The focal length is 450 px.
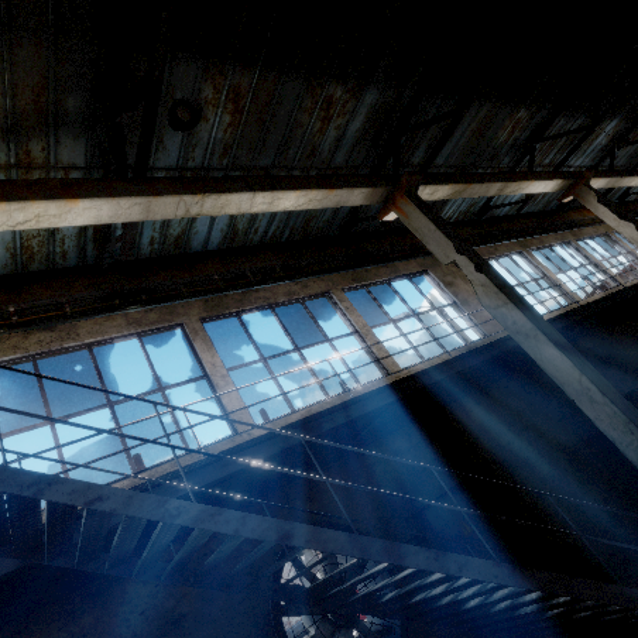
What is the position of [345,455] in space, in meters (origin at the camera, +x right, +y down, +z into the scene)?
(0.43, 2.45, 8.50)

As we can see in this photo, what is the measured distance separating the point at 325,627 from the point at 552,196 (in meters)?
20.1

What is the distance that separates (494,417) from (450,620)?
751 cm

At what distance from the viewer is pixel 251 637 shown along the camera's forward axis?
6241 mm

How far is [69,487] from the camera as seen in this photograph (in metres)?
2.36

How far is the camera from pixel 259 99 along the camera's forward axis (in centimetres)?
825

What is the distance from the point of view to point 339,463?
28.0 feet

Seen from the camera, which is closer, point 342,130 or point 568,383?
point 568,383

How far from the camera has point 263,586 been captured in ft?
12.1

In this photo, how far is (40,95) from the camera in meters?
6.00

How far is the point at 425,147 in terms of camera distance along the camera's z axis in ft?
41.2

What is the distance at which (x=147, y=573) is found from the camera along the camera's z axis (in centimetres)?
339

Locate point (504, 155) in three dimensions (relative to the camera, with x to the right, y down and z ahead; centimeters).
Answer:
(608, -547, 1552)

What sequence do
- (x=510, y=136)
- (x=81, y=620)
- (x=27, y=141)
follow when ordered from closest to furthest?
(x=81, y=620)
(x=27, y=141)
(x=510, y=136)

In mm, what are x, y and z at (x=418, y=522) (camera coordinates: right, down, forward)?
(1619, 3398, 8057)

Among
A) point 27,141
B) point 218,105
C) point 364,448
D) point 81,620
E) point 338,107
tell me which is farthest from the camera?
point 338,107

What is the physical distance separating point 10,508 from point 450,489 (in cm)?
760

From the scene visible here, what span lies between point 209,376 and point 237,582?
17.2ft

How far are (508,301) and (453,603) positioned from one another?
607cm

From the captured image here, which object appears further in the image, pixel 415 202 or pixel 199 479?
pixel 415 202

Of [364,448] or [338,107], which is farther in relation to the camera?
[338,107]

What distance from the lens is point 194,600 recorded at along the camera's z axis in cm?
619

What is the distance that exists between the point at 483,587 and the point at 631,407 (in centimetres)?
586
